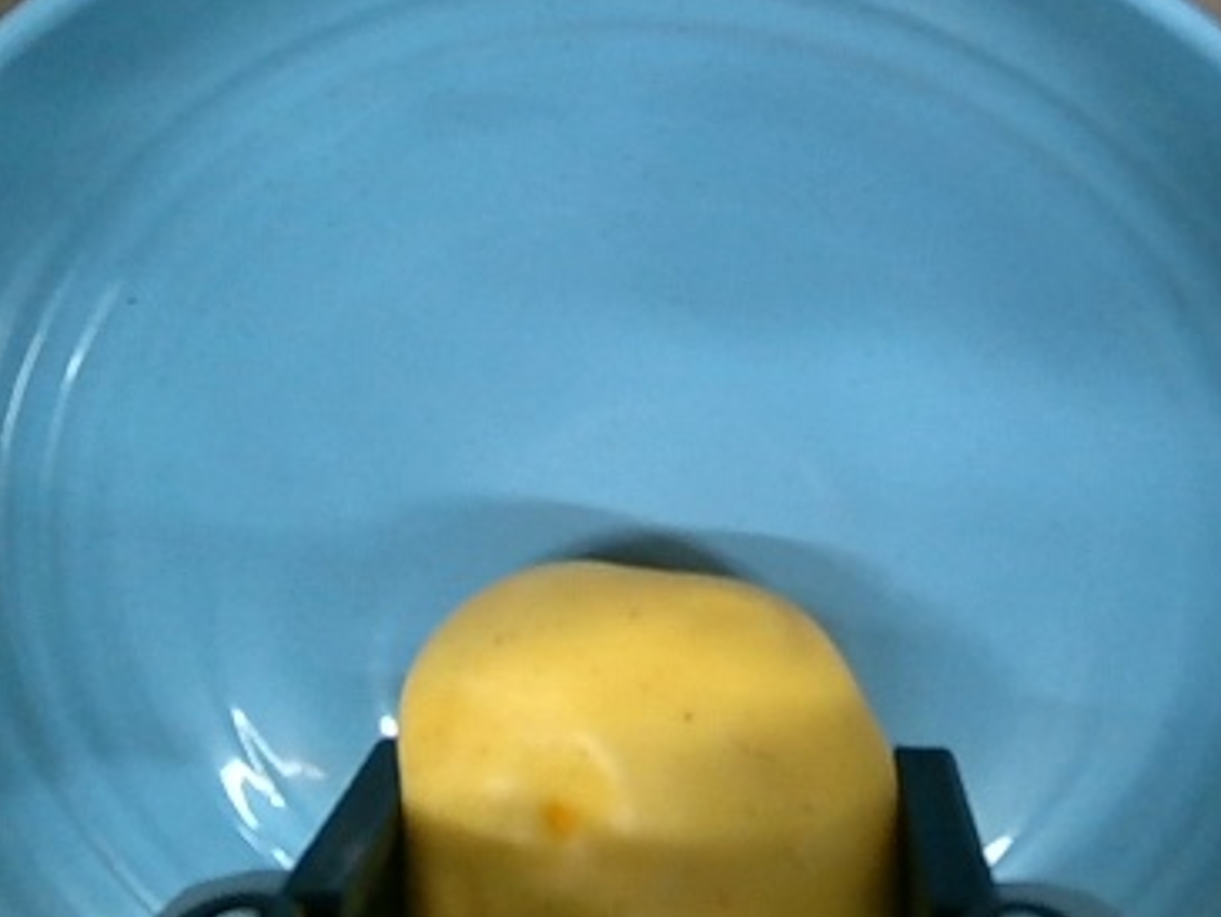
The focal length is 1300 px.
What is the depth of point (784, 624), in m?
0.146
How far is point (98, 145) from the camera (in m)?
0.132
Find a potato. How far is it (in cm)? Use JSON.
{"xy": [653, 855], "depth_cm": 12.7}
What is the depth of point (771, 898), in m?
0.128
